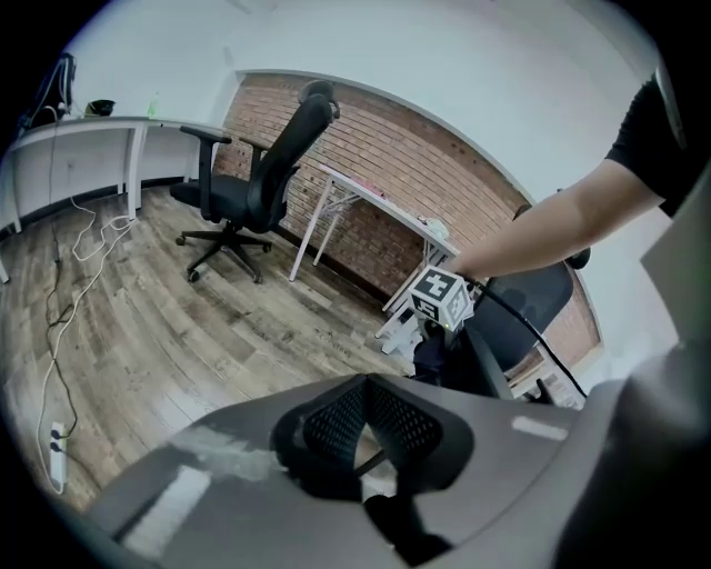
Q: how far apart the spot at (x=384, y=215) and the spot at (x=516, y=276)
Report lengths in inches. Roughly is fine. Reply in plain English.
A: Roughly 40 in in a straight line.
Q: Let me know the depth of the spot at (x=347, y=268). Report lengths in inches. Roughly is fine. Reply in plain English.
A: Approximately 58 in.
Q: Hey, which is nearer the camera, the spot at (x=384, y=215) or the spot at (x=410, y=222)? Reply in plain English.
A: That's the spot at (x=410, y=222).
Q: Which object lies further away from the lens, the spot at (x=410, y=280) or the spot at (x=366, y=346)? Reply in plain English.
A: The spot at (x=410, y=280) lies farther out.
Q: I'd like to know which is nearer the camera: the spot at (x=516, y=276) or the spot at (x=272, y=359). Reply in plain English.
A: The spot at (x=516, y=276), it seems.
